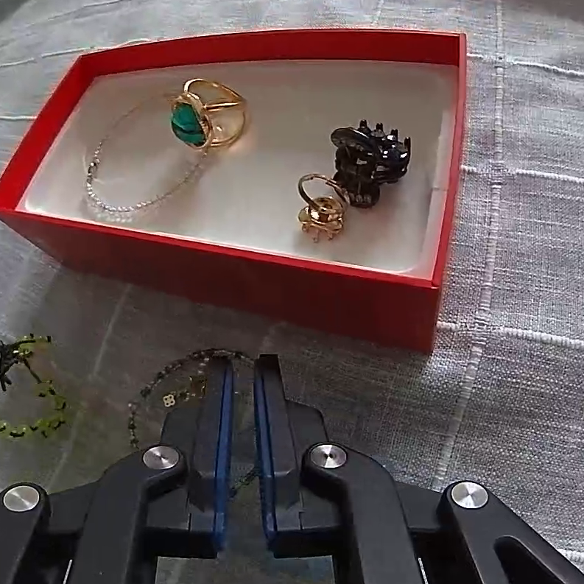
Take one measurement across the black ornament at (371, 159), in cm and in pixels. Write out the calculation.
Physical size ≈ 2.3 cm
Edge pixels: (369, 127), (375, 203)
Size in pixels = √((375 − 369)² + (203 − 127)²) = 76 px
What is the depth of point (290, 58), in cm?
16.5
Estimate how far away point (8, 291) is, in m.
0.225
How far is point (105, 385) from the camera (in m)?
0.179
